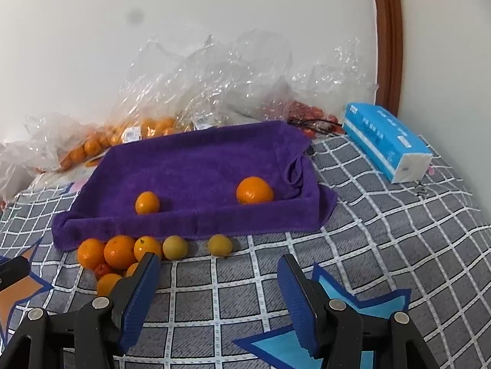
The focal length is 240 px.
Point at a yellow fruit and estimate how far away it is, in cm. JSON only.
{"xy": [174, 246], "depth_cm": 24.0}
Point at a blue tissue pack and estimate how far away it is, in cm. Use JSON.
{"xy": [396, 150], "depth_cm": 24.7}
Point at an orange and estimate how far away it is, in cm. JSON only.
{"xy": [119, 257], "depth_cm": 23.5}
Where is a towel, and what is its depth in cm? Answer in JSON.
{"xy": [195, 171], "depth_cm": 36.6}
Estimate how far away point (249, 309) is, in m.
0.194
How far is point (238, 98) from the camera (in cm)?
39.3
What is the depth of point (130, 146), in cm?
41.6
